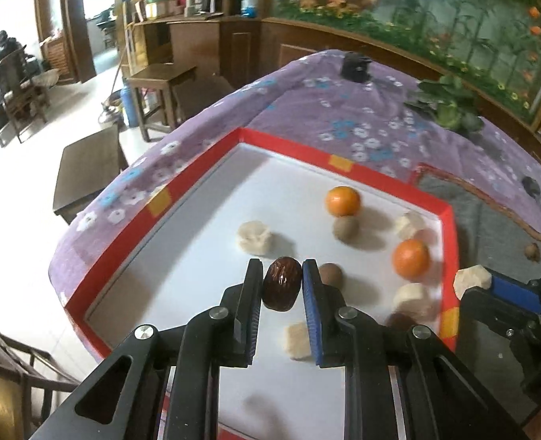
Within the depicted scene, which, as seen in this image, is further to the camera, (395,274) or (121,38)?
(121,38)

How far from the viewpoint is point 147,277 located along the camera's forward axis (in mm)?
172

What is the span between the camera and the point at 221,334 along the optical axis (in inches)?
2.91

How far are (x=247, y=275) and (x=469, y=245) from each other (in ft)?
0.86

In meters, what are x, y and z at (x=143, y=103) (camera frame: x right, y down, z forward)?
(-0.897, -0.797, 1.394)

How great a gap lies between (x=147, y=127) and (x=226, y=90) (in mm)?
727

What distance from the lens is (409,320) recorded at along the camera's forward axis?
5.82 inches

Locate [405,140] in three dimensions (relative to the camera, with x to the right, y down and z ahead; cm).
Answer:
(21.6, -12.6, 33.5)

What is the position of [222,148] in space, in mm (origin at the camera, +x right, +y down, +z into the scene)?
(-54, -78, 257)

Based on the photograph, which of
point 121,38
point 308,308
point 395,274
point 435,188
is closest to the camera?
point 308,308

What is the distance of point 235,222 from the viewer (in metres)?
0.21

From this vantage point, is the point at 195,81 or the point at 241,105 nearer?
the point at 241,105

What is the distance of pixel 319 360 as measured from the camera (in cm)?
6.7

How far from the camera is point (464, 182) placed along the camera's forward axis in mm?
274

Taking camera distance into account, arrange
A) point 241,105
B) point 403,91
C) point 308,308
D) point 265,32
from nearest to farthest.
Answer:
point 308,308 < point 241,105 < point 403,91 < point 265,32

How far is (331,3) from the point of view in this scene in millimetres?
890

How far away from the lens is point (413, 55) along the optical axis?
0.92m

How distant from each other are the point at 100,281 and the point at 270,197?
0.17 metres

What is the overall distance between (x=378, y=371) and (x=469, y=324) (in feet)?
0.67

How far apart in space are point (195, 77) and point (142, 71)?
14.50 inches

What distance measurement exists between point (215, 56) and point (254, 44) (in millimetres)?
244

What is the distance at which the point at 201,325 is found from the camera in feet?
0.24

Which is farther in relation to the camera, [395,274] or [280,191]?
[280,191]
